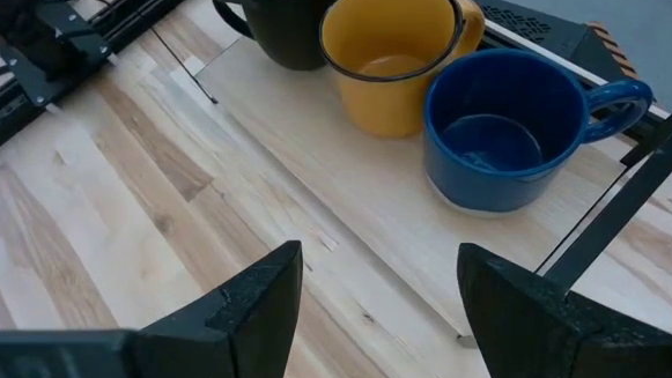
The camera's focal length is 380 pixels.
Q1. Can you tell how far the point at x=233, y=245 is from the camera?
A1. about 0.404 m

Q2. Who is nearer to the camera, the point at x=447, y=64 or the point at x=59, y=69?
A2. the point at x=447, y=64

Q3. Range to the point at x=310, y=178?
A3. about 0.369 m

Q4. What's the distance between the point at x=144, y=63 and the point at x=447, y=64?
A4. about 0.460 m

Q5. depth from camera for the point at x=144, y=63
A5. about 0.552 m

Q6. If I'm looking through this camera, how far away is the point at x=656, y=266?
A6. about 0.310 m

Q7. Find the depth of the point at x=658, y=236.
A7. about 0.319 m

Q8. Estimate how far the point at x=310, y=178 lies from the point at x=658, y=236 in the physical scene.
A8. about 0.319 m

